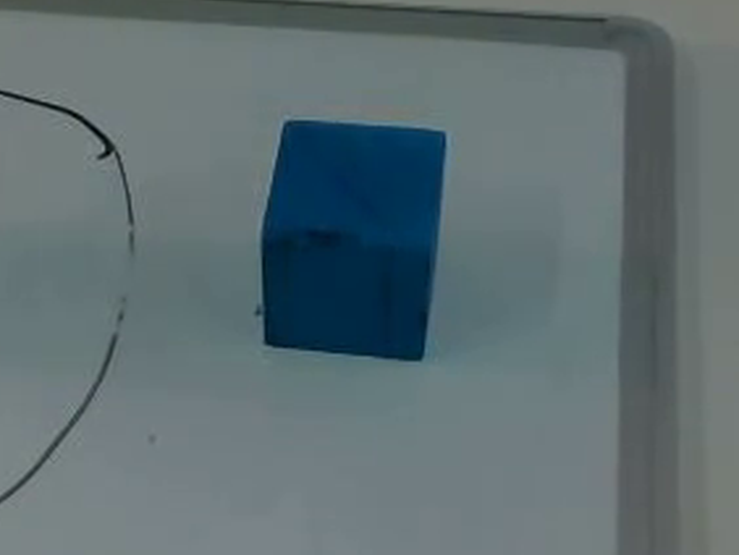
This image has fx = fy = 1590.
Could you estimate how far the blue cube at pixel (x=352, y=236) is from the camera? Tell me briefly.
Answer: 44.3 centimeters.
Report the point-to-point distance between the blue cube at pixel (x=352, y=236) and the spot at (x=583, y=459). Tell me briefly.
Answer: Roughly 9.1 centimeters in a straight line.
Does the spot at (x=640, y=318) lie farther from the camera than the spot at (x=11, y=45)?
Answer: No.
Given 80 centimeters, is the spot at (x=11, y=430) nearer the camera than that?
Answer: Yes.
